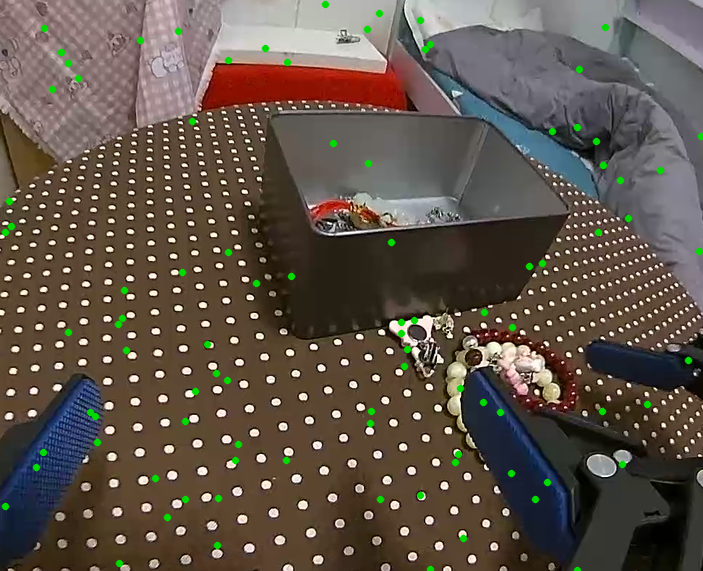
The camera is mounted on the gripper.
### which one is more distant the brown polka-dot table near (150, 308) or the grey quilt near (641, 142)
the grey quilt

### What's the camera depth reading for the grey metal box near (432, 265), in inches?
7.8 inches

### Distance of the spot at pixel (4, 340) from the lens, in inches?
6.4 inches

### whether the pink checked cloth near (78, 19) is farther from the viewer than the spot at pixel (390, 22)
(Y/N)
N

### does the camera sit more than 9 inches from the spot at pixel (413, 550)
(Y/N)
N

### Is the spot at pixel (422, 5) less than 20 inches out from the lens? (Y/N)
N

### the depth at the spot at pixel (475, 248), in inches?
7.8 inches

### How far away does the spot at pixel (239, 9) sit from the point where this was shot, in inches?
52.4 inches

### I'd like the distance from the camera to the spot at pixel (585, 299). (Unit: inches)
10.7 inches

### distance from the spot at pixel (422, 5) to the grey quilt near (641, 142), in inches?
37.3 inches

